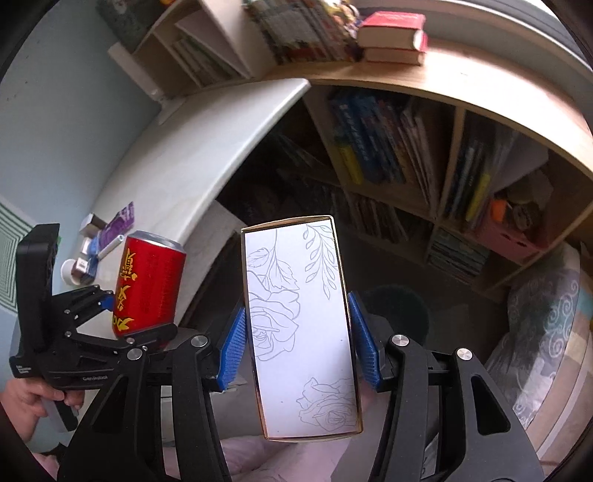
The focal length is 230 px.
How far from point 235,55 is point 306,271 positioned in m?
0.49

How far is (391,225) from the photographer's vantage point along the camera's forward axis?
2.626 ft

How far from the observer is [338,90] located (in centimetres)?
42.2

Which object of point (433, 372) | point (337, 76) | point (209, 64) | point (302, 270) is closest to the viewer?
point (433, 372)

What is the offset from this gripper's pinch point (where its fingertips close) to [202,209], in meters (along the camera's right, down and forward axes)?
(-0.127, -0.078, 0.145)

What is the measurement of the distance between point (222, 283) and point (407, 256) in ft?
2.96

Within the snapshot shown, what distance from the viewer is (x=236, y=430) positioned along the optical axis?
0.79m

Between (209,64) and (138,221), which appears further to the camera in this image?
(209,64)

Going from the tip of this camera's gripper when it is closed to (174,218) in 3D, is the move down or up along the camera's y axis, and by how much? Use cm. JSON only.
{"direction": "up", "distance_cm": 6.9}

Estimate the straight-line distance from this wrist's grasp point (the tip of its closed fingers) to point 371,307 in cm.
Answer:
63.9

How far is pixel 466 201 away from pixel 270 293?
1.678 feet

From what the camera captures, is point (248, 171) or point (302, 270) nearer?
point (302, 270)

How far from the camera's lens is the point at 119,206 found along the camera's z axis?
413 millimetres

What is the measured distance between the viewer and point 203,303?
3.690ft

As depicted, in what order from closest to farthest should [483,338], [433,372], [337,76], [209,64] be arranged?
[433,372]
[337,76]
[209,64]
[483,338]

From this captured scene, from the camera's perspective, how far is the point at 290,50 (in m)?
0.36

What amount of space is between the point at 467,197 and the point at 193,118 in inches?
25.24

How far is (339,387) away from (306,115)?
69.6 centimetres

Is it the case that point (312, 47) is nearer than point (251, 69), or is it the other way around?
point (312, 47)

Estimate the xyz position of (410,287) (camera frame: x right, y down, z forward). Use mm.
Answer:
(435, 180, 811)

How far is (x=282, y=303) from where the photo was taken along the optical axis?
0.332 ft

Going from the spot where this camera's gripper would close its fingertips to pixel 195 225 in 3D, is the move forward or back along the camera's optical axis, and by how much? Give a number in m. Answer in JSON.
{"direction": "forward", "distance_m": 0.144}

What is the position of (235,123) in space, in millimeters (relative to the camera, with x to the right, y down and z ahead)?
(-103, -192, 325)

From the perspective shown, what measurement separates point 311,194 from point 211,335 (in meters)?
0.88

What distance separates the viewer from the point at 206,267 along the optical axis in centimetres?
44.2

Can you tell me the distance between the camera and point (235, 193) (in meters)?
0.80

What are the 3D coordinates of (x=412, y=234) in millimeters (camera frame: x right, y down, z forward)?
(472, -32, 872)
